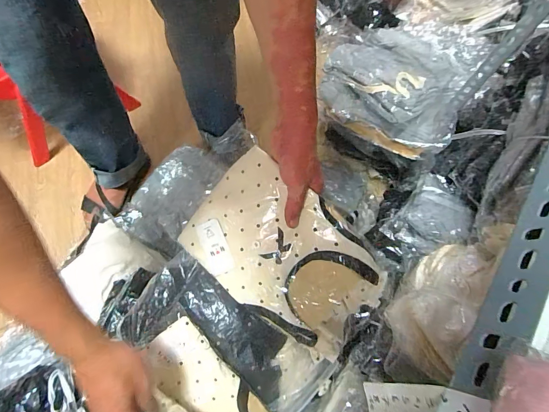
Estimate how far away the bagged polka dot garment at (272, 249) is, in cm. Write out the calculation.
Opposite edges: (221, 179), (375, 306)
True span ≈ 28.9 cm
Span in the image = sqrt((375 - 221)^2 + (306 - 179)^2) = 200 px
Focal length ≈ 340 px
Distance from the camera = focal length * true span / span in the image = 340 * 28.9 / 200 = 49.1 cm
